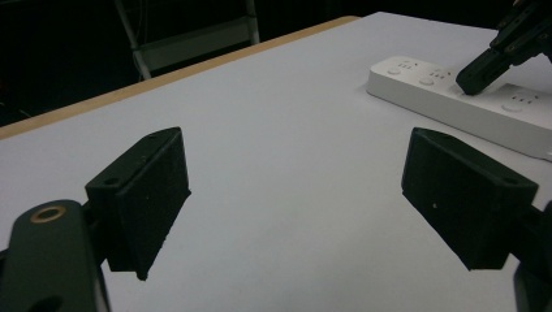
| viewer distance to point <431, 189> | 3.6 in |
| estimated depth of point <366, 40> | 21.3 in |
| closest to lens, point <457, 215> or point <38, 68> | Point <457, 215> |
| point <171, 139> distance to camera | 3.6 in |
